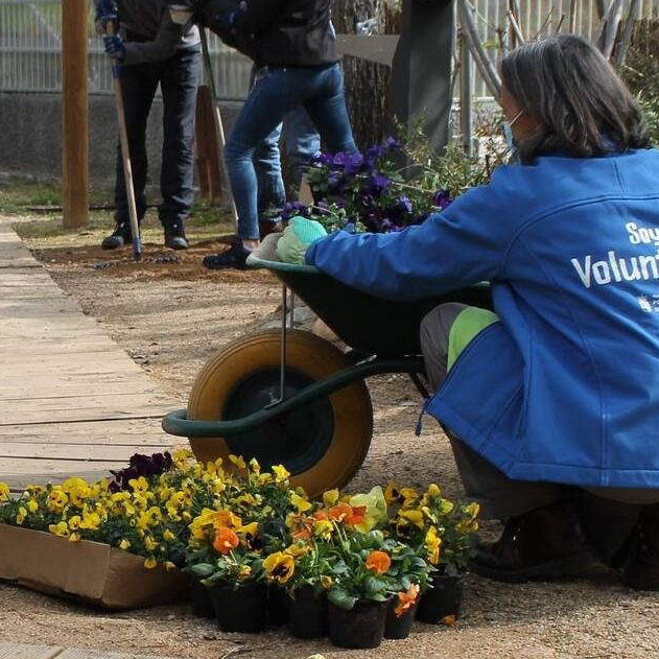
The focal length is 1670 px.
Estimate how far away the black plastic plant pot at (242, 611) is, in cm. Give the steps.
Opposite edges: (210, 598), (267, 598)
True size ≈ 10.3 cm
Size in pixels = 267 − 210 = 57 px
Depth = focal length × true size ÷ size in pixels = 1670 × 10.3 ÷ 57 = 301.8 cm
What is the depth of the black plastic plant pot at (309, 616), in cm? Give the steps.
Opposite edges: (307, 587), (307, 639)
True size ≈ 9.2 cm
Size in pixels = 639 − 587 = 52 px
Depth = focal length × true size ÷ size in pixels = 1670 × 9.2 ÷ 52 = 295.5 cm
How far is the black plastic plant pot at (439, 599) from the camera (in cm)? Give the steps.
Opposite edges: (445, 572), (445, 625)
True size ≈ 9.6 cm
Size in pixels = 625 − 572 = 53 px
Depth = focal length × true size ÷ size in pixels = 1670 × 9.6 ÷ 53 = 302.5 cm
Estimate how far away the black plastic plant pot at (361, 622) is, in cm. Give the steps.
Opposite edges: (327, 624), (386, 624)
True size ≈ 10.1 cm
Size in pixels = 386 − 327 = 59 px
Depth = focal length × true size ÷ size in pixels = 1670 × 10.1 ÷ 59 = 285.9 cm
